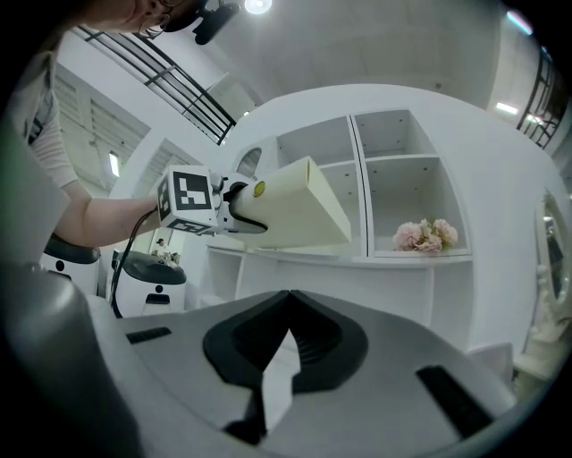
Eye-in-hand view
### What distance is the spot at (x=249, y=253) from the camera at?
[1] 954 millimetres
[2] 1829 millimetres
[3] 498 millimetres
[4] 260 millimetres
3

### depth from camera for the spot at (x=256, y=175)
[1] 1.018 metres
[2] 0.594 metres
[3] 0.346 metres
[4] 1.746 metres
2

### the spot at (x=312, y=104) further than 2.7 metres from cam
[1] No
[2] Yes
1

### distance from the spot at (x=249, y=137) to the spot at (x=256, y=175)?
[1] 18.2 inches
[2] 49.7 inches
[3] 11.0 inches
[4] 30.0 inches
2

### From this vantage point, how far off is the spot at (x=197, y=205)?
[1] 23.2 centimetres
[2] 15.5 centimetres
2

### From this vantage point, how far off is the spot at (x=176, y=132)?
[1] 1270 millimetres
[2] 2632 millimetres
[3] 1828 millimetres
1

